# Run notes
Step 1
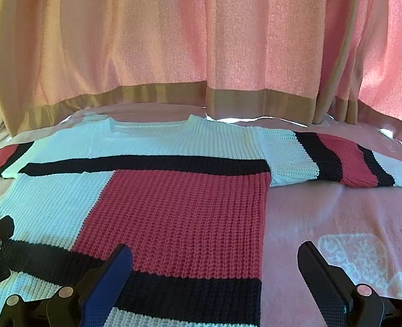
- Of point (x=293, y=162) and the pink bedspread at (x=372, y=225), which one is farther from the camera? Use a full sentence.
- From the camera's viewpoint, the farther of the pink bedspread at (x=372, y=225) and point (x=293, y=162) is point (x=293, y=162).
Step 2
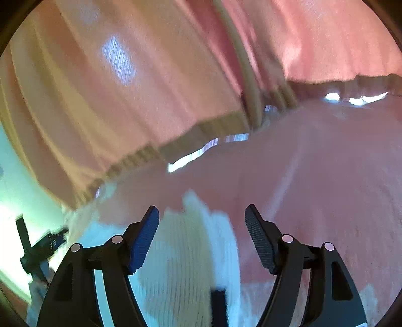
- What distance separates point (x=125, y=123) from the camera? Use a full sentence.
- Looking through the camera, point (x=125, y=123) is about 424 millimetres away.
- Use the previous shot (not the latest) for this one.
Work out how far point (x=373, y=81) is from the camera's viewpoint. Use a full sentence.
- From where the picture was taken, point (x=373, y=81) is about 447 millimetres away.
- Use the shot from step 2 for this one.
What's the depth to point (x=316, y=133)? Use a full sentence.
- In camera coordinates, point (x=316, y=133) has a depth of 257 millimetres.
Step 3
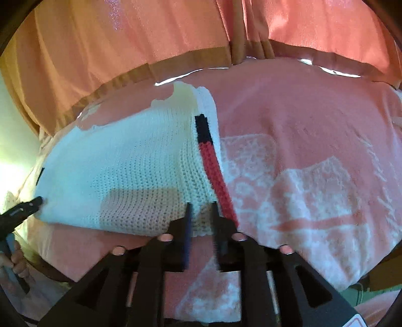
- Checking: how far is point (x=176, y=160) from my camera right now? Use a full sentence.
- From where the picture was taken, point (x=176, y=160) is about 155 millimetres away.
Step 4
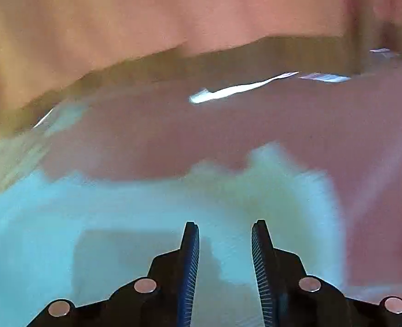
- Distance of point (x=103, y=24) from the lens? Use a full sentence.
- The camera is separated from point (x=103, y=24) by 472 millimetres.
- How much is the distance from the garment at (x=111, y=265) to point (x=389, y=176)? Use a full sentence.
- The distance from the garment at (x=111, y=265) to point (x=389, y=176) is 255 millimetres.
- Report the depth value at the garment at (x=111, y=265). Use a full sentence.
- Along the camera's viewing axis, the garment at (x=111, y=265) is 226 millimetres out.
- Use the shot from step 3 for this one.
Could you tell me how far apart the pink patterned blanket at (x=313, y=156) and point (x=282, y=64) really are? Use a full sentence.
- The straight-line distance between the pink patterned blanket at (x=313, y=156) and point (x=282, y=64) is 413 millimetres.
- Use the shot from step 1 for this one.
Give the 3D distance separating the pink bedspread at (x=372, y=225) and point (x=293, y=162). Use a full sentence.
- Going straight from the pink bedspread at (x=372, y=225) to point (x=293, y=162) covers 158 millimetres.
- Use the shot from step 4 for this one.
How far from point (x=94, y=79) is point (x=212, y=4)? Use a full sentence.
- Measured in 3D, the distance from point (x=212, y=4) to point (x=94, y=79) is 319 millimetres.
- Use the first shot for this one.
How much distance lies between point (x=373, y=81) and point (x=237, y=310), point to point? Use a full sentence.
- The real-world distance between point (x=373, y=81) and point (x=237, y=310) is approximately 662 millimetres.
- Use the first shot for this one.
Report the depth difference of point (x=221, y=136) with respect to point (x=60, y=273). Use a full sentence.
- Along the optical axis, point (x=221, y=136) is offset behind point (x=60, y=273) by 244 millimetres.
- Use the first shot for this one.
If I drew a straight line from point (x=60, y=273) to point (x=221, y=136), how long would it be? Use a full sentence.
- The direct distance between point (x=60, y=273) and point (x=221, y=136) works out to 351 millimetres.
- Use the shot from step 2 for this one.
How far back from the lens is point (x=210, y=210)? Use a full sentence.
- Point (x=210, y=210) has a depth from the camera of 259 millimetres.
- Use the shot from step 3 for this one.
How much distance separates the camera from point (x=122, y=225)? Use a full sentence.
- By my estimate, point (x=122, y=225) is 137 millimetres from the camera.
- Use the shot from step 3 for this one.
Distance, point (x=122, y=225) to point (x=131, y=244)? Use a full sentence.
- The Euclidean distance from point (x=122, y=225) to point (x=131, y=244) measures 28 millimetres.
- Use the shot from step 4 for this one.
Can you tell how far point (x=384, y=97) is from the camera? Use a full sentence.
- From the lens, point (x=384, y=97) is about 300 millimetres away.
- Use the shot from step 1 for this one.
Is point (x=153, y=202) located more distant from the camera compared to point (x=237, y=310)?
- yes
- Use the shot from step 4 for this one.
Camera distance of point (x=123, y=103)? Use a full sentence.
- In camera coordinates, point (x=123, y=103) has a depth of 526 millimetres.
